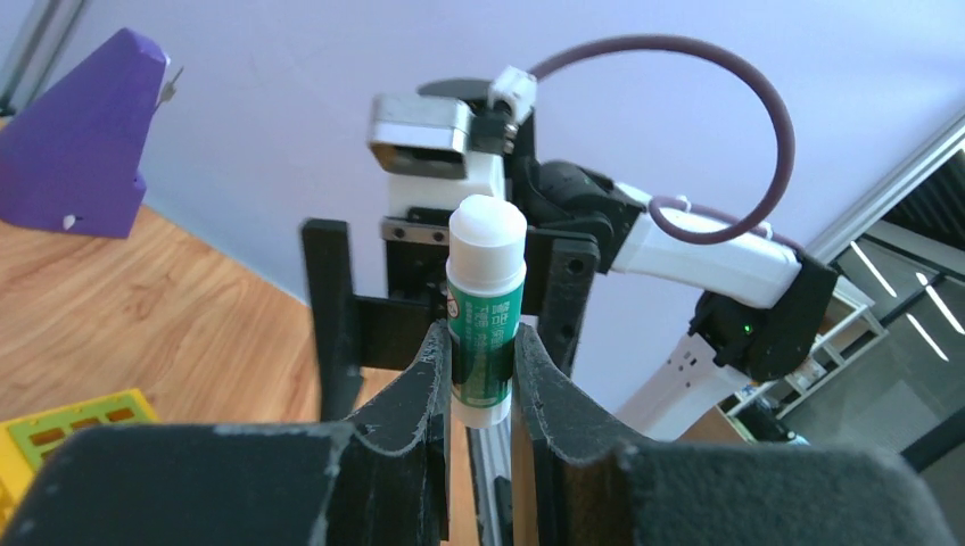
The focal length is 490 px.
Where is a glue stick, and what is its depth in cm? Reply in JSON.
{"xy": [487, 222], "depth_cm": 10.9}
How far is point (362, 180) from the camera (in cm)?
69.9
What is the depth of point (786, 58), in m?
0.702
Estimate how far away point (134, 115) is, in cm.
46.3
